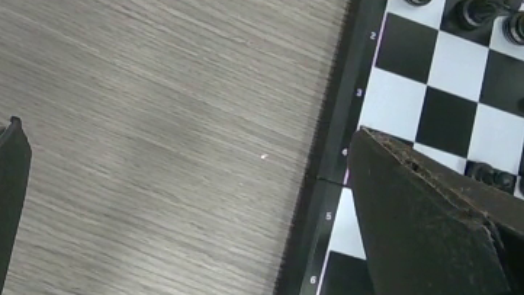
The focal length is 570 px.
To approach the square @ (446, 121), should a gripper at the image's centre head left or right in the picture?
Right
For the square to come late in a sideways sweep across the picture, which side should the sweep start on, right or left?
Left
